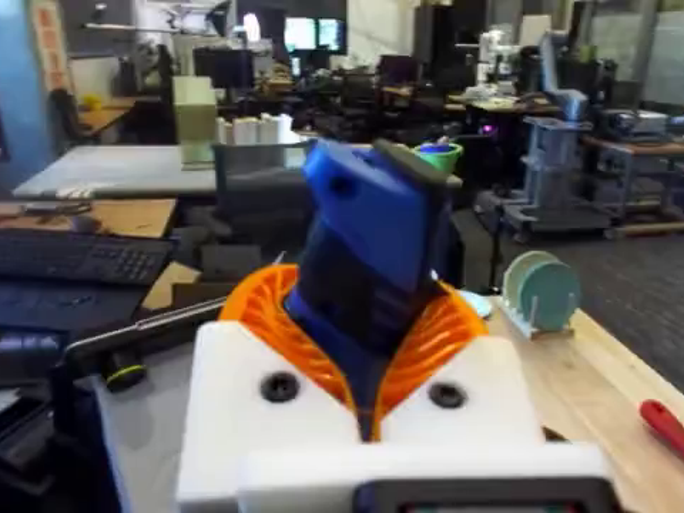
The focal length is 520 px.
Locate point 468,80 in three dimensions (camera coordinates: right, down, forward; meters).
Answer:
(1.241, -1.734, 5.066)

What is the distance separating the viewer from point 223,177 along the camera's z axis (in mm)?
2104

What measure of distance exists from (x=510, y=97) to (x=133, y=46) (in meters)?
3.542

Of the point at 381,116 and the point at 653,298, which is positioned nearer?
the point at 653,298

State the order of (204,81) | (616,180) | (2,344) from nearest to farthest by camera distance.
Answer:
(2,344) < (204,81) < (616,180)

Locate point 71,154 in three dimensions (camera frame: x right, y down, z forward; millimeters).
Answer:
(-1314, -498, 2573)

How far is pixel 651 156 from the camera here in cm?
398.9

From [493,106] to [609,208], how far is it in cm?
128.4

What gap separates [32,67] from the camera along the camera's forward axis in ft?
9.289

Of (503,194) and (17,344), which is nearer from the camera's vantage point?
(17,344)

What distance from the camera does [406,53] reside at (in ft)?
17.830

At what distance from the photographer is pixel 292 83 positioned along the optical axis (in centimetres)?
495.9

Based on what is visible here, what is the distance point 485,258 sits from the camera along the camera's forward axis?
11.387ft

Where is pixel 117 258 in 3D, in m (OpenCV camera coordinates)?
(-0.435, 0.004, 1.027)

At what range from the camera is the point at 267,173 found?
7.082 ft

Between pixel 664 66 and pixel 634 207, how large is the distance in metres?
1.748

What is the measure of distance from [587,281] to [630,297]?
10.96 inches

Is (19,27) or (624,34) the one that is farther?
(624,34)

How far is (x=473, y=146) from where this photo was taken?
4.246 m

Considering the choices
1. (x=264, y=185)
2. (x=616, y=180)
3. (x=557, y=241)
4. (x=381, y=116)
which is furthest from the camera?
(x=381, y=116)

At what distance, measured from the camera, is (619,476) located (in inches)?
22.97

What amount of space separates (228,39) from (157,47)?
668 mm

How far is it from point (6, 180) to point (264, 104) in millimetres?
2616
